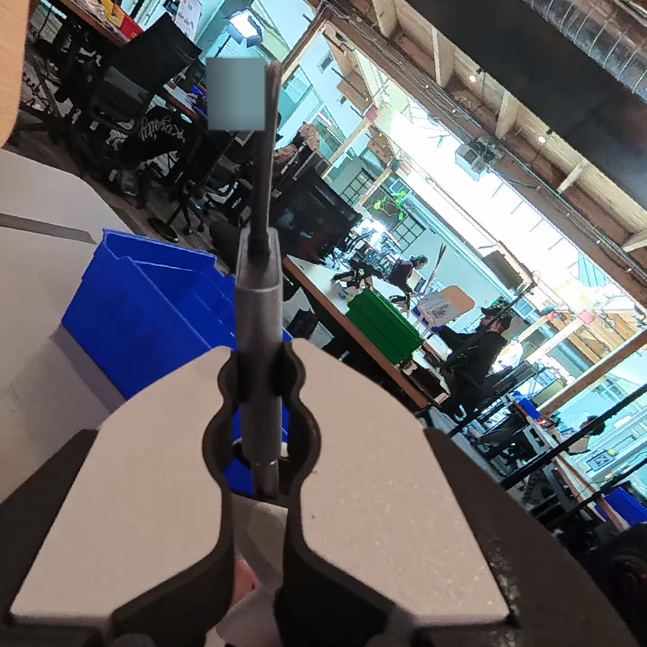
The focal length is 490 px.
closer one (the point at <170, 292>, the hub located at <257, 325>) = the hub located at <257, 325>
nearer of the point at <408, 442> and the point at <91, 397> = the point at <408, 442>
the point at <611, 11> depth (from camera) = 3.4m
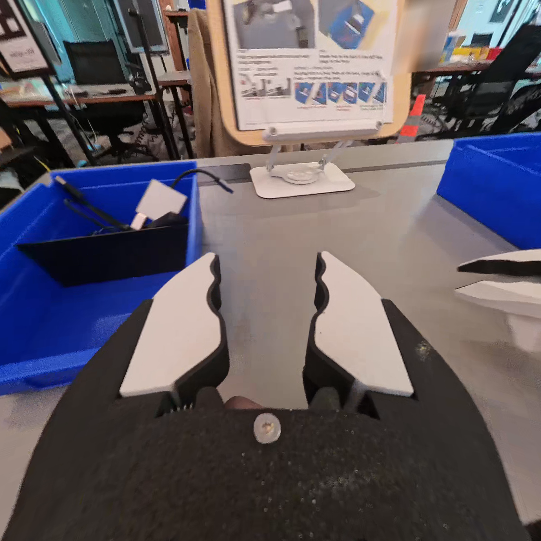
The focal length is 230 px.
closer one (the point at <397, 460>, the printed sheet located at <310, 58>) = the point at <397, 460>
nearer of the point at <183, 76> and the point at <132, 386> = the point at <132, 386>
the point at <440, 215> depth (from camera) = 0.4m
